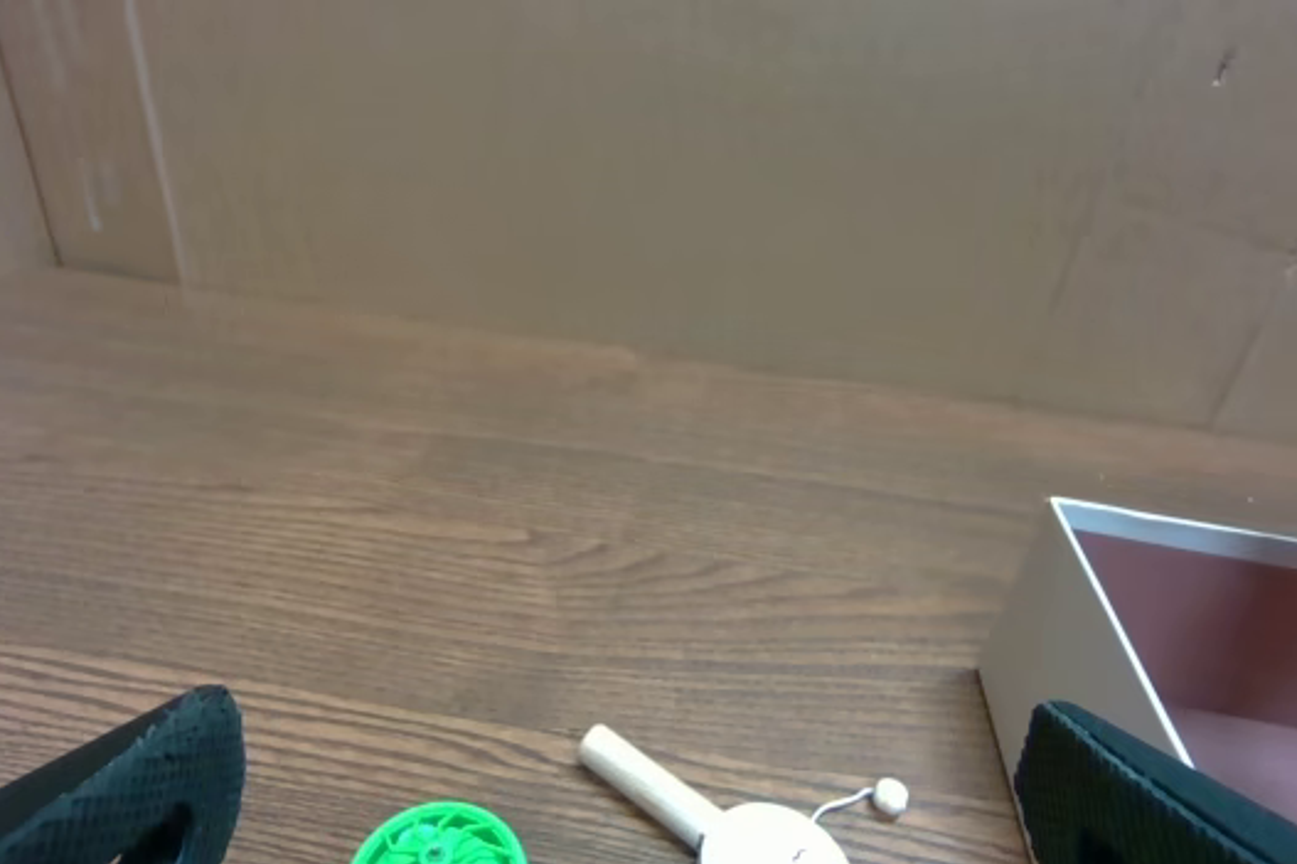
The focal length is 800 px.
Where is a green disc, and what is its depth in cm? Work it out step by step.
Location: (446, 845)
Edge pixels: (365, 844), (518, 844)
Size in pixels = 518 - 365 = 153 px
Real size ≈ 4.4 cm
Distance from the camera = focal length · real size / size in pixels = 800 · 4.4 / 153 = 23.0 cm
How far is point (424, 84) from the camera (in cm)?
54.1
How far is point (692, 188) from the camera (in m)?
0.557
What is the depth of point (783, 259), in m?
0.575
